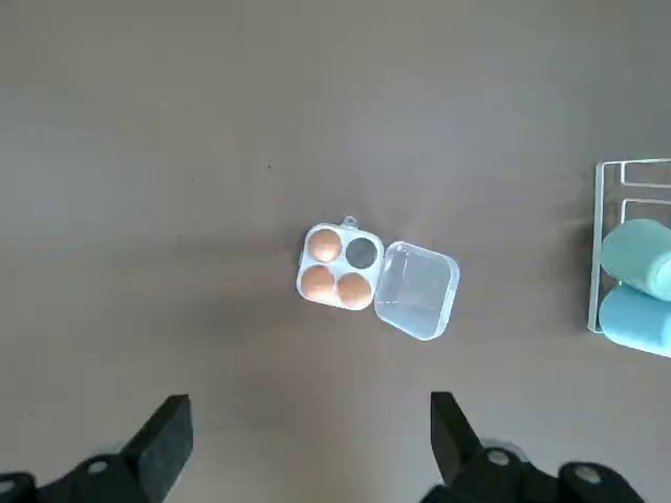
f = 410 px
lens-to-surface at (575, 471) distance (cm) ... 9.2
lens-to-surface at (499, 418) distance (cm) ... 57.8
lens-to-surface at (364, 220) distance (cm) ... 54.5
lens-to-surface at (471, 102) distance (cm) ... 51.8
